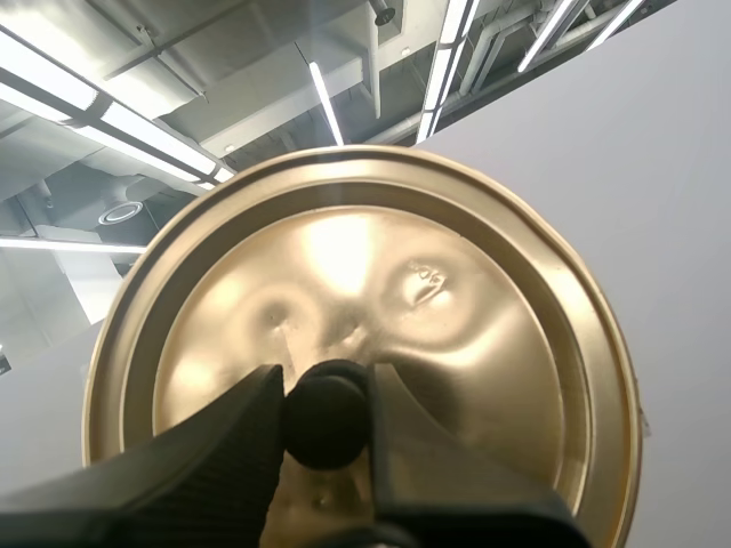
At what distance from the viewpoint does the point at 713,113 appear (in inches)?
18.98

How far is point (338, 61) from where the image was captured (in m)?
2.920

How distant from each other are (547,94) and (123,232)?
3.757m

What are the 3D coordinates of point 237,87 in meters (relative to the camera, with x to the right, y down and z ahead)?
(-0.866, -1.169, 2.802)

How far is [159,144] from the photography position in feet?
5.098

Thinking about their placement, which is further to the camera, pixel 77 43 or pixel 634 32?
pixel 77 43

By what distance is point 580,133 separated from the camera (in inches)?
20.00

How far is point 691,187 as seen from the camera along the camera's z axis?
450 millimetres

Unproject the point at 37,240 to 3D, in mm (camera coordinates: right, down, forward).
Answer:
(-2187, -200, 2856)

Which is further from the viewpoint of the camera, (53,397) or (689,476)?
(53,397)

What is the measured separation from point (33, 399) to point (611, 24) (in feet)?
14.256

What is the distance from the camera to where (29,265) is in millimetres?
2897

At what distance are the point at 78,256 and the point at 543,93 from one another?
134.81 inches

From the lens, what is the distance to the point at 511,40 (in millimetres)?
3534

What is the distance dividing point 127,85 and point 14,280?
1546 millimetres

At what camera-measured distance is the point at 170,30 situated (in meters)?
2.250

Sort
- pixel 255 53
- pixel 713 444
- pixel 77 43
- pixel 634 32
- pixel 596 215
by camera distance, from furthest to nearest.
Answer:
pixel 255 53, pixel 77 43, pixel 634 32, pixel 596 215, pixel 713 444
